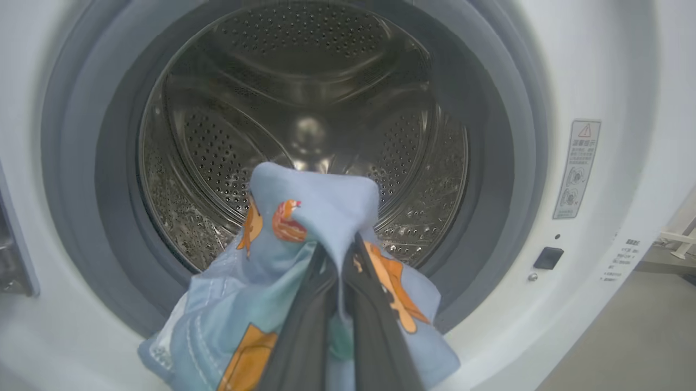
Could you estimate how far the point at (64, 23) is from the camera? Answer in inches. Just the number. 4.1
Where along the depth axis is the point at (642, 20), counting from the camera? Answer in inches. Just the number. 5.9
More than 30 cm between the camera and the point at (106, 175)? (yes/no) No.
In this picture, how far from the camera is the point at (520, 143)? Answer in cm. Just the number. 18.1
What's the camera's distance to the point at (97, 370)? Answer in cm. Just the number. 19.3
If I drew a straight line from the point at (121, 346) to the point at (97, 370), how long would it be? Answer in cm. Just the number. 3.3
